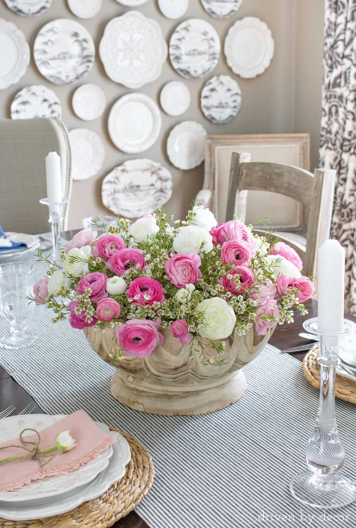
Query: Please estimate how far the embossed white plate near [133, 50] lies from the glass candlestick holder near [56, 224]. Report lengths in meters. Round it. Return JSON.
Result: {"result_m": 1.5}
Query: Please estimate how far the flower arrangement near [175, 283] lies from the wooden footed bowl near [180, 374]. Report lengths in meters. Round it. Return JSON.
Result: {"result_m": 0.2}
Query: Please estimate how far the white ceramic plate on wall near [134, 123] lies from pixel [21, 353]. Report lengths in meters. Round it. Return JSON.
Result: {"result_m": 1.8}
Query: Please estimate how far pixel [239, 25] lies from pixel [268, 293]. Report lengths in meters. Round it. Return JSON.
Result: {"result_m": 2.3}
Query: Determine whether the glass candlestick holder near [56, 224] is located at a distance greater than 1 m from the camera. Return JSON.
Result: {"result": true}
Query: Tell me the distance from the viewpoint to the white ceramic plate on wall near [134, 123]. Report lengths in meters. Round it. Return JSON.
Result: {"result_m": 3.5}
